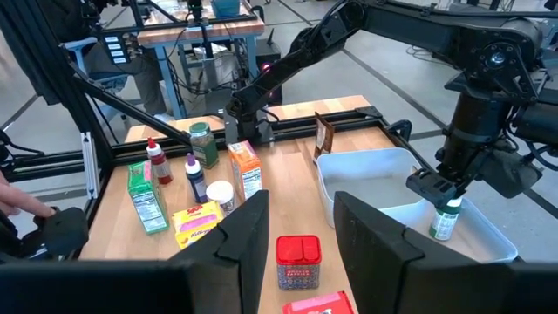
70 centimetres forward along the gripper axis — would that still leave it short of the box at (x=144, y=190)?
Nope

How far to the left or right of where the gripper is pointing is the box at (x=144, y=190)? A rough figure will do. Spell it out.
Left by twenty-four centimetres

